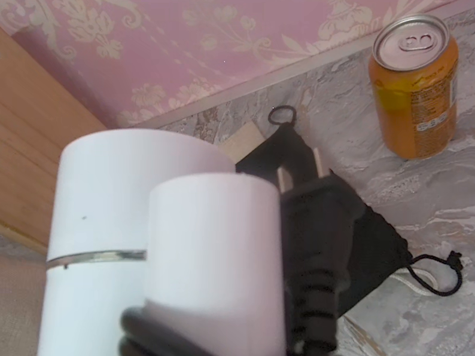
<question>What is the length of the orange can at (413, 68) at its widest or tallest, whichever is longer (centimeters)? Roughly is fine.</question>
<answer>approx. 11 cm</answer>
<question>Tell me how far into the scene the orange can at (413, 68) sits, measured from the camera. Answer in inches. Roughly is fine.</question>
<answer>approx. 12 in</answer>
